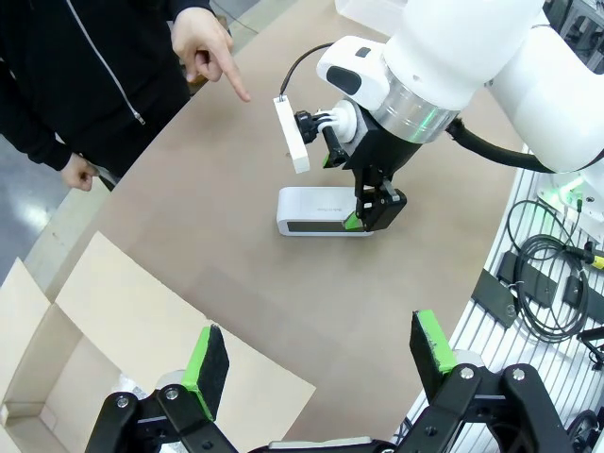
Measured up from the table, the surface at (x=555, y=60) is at 349 mm.
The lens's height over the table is 480 mm.
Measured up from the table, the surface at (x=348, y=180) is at 0 mm.
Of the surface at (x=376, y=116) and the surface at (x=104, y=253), the surface at (x=376, y=116) is higher.
